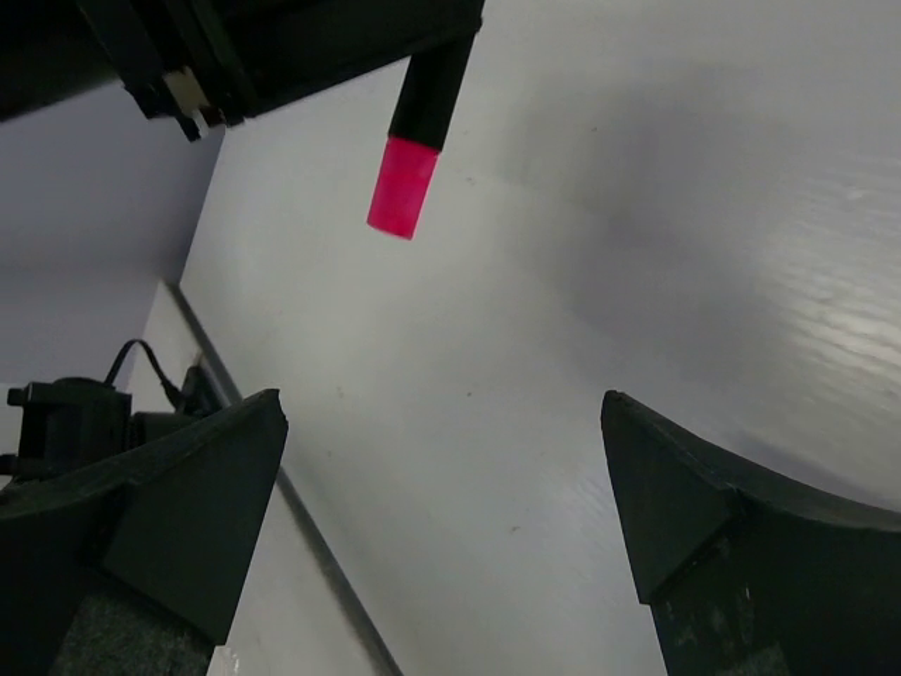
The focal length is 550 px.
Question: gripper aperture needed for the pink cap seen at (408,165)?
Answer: 1.7 cm

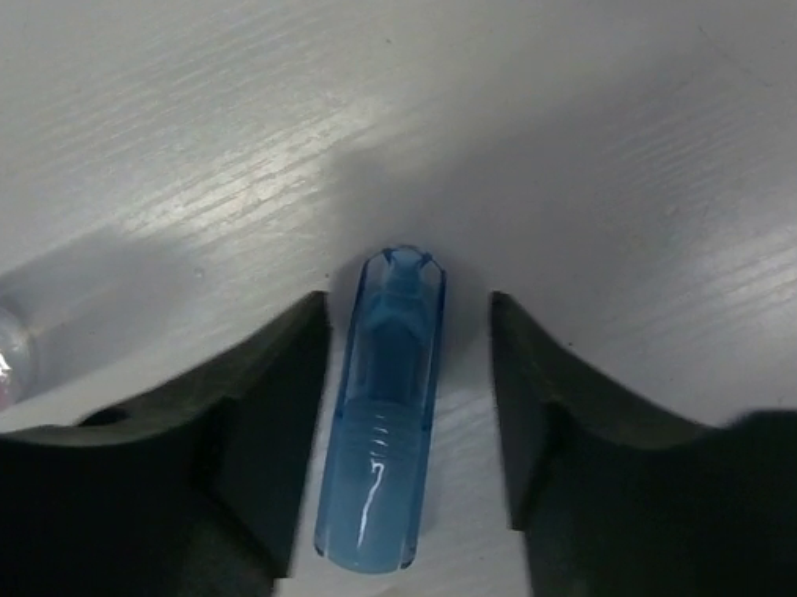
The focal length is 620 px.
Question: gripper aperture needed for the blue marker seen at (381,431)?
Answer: 2.4 cm

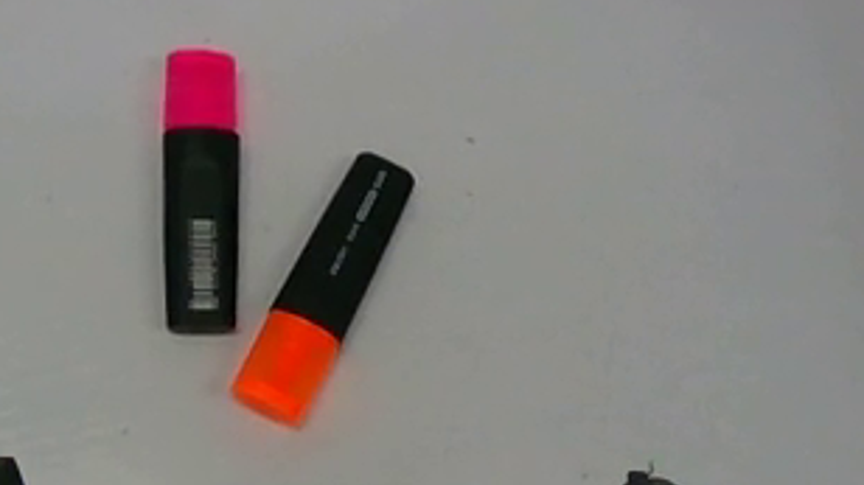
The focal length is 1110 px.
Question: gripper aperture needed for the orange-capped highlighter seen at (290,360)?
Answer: 2.6 cm

